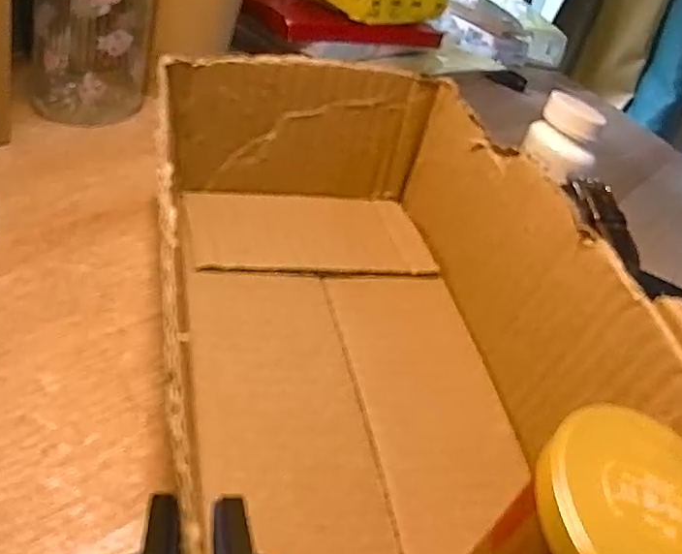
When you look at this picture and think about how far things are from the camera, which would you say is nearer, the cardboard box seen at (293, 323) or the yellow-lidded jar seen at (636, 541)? yellow-lidded jar
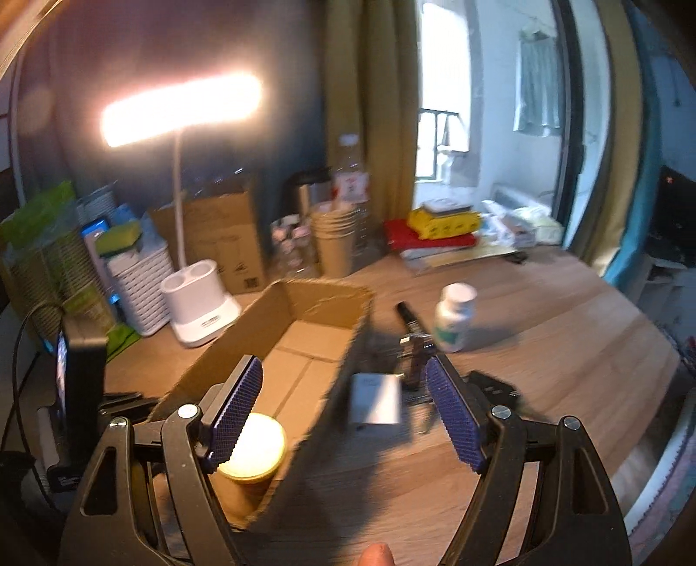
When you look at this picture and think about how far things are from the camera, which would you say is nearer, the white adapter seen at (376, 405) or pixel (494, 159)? white adapter seen at (376, 405)
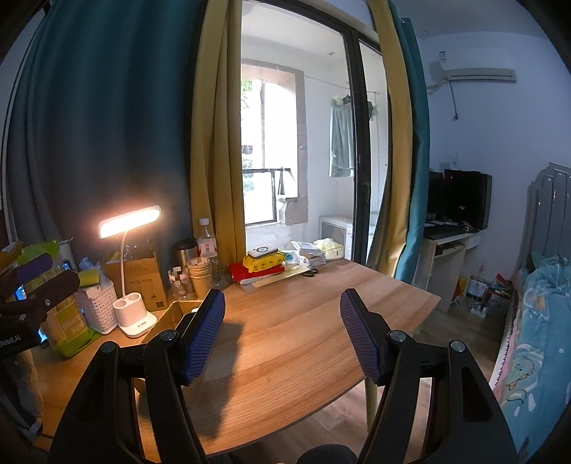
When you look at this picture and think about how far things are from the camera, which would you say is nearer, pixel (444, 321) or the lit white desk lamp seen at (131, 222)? lit white desk lamp seen at (131, 222)
